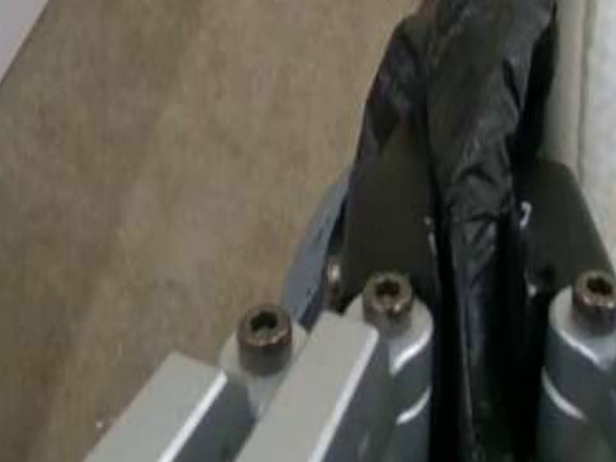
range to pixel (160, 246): 24.3 in.
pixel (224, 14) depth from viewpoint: 29.3 in.
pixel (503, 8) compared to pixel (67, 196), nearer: Pixel (503, 8).
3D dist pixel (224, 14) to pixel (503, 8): 26.2 in.
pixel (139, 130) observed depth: 25.8 in.
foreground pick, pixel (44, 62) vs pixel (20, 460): Pixel (20, 460).
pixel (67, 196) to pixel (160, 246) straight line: 3.6 in.
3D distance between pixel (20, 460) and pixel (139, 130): 9.9 in.
